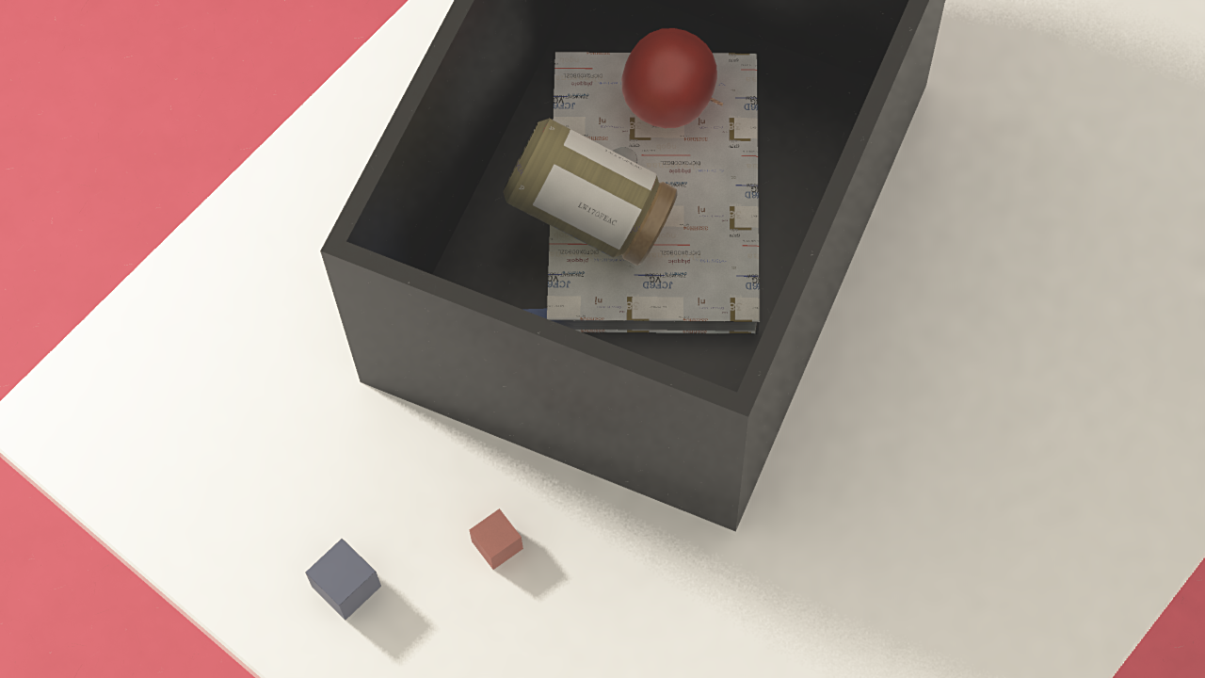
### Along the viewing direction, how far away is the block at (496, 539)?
Close to 1.57 meters.

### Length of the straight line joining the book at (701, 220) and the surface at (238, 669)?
They're about 0.86 meters apart.

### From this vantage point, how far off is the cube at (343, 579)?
The cube at (343, 579) sits about 1.55 meters away.

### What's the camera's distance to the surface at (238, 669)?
The depth is 2.26 meters.

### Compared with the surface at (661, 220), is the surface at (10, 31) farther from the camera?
yes

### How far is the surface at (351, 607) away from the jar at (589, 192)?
Straight line: 0.34 meters.

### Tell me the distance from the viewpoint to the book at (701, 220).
About 1.67 meters.

